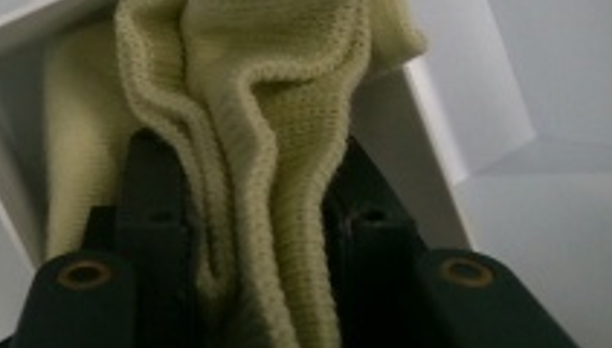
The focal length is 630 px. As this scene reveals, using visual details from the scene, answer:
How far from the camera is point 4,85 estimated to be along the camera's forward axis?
119 mm

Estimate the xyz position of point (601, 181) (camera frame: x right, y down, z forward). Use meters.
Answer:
(0.061, 0.001, 0.147)

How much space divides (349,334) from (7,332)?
89mm

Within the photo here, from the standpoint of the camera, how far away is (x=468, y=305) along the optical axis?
0.213 ft

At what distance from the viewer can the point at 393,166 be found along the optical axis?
0.352ft

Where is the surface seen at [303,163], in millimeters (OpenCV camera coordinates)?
(-1, -1, 73)

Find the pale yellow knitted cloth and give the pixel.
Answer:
(256, 53)

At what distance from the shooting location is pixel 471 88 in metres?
0.17

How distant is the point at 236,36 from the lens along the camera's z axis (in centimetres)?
7.3

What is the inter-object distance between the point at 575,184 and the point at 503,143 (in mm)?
25

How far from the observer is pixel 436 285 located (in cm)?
6.8

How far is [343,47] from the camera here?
0.07 metres

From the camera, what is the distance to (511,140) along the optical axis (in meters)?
0.17
